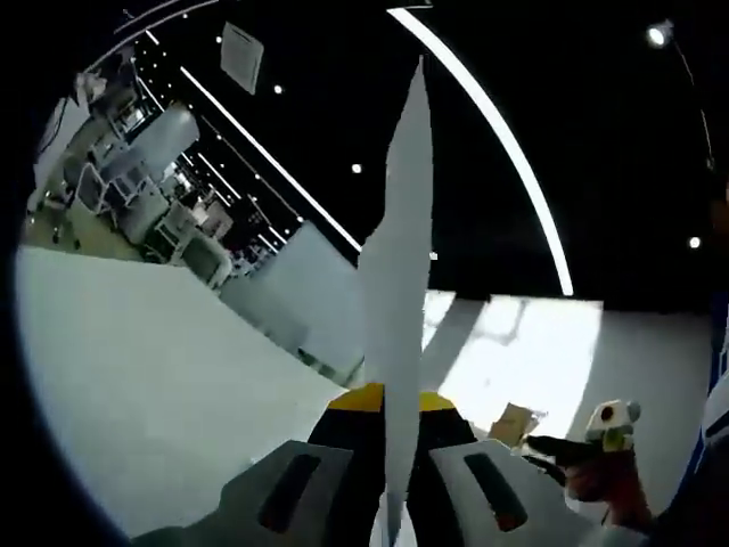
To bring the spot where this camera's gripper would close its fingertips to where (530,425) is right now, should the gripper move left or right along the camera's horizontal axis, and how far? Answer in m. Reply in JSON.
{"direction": "right", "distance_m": 0.983}

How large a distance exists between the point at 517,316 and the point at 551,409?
1.347 m

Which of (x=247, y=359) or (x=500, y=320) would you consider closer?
(x=247, y=359)

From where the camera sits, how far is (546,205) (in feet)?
4.971

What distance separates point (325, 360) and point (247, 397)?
1.178 m

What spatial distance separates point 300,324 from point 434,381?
2389 millimetres

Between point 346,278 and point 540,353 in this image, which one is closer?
point 346,278

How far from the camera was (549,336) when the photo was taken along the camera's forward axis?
2.216 metres

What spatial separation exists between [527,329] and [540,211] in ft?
5.106

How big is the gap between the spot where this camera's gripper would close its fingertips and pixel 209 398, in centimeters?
26.8

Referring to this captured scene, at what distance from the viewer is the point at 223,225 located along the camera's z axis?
2355 millimetres

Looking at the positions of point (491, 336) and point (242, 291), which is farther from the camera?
point (491, 336)

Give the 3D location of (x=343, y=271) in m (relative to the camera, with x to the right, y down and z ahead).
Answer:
(-0.265, -0.018, 1.444)

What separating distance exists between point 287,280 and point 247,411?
3.379 ft

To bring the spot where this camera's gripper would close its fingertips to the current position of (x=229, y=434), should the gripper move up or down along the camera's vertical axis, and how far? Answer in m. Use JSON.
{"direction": "down", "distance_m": 0.131}

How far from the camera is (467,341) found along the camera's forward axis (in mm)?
3037

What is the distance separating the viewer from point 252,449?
0.189m

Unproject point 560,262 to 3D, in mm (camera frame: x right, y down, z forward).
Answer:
(1623, -113, 1816)

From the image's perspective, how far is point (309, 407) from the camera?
0.488 metres

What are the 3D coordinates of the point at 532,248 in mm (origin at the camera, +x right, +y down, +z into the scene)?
(1712, -304, 2451)

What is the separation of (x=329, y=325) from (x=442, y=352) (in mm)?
2230

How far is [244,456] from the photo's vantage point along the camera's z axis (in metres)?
0.165

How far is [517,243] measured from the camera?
254.7 cm

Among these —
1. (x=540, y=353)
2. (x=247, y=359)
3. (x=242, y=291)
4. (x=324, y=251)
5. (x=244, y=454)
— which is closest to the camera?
(x=244, y=454)

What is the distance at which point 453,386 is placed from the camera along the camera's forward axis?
2.669 m

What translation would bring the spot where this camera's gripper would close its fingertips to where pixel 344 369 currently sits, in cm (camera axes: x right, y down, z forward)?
(-28.6, 59.4, 140.2)

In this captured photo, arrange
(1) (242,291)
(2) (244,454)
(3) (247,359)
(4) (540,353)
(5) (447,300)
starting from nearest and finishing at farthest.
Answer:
1. (2) (244,454)
2. (3) (247,359)
3. (1) (242,291)
4. (4) (540,353)
5. (5) (447,300)
